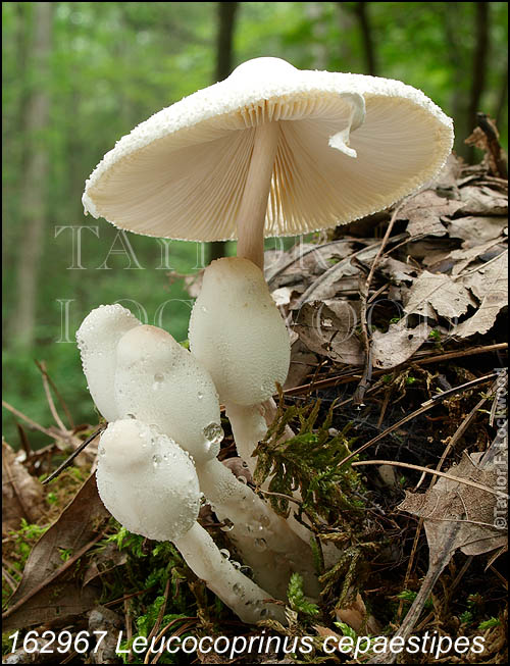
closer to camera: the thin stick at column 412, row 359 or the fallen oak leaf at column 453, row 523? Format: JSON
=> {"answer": "fallen oak leaf"}
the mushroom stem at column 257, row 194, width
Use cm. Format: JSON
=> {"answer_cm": 0.4}
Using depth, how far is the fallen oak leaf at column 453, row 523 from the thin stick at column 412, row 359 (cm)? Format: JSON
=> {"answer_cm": 3.6}
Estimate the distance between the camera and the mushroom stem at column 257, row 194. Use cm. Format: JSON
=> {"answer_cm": 14.2}
